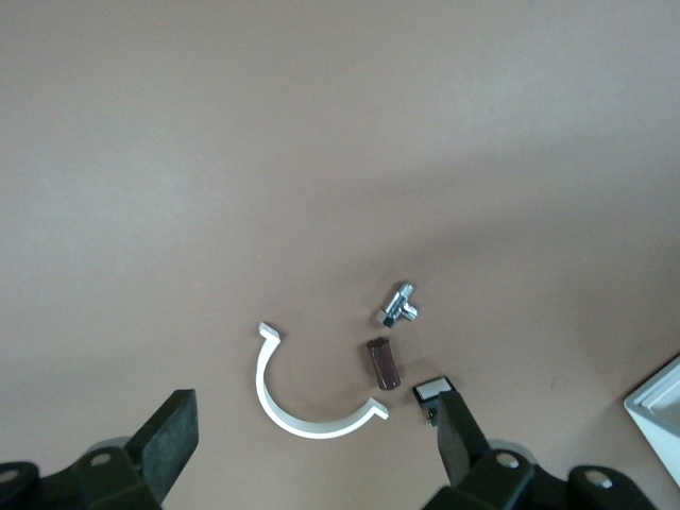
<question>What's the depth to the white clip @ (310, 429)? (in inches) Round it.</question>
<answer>The white clip @ (310, 429) sits about 21 in away.</answer>
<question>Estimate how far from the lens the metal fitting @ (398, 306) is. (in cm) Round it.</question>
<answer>Somewhere near 50 cm.</answer>
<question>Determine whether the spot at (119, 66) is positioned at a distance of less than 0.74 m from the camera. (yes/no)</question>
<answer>yes</answer>
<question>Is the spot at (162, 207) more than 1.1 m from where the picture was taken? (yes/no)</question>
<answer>no</answer>
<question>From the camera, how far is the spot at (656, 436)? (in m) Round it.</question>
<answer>Around 0.55 m.</answer>
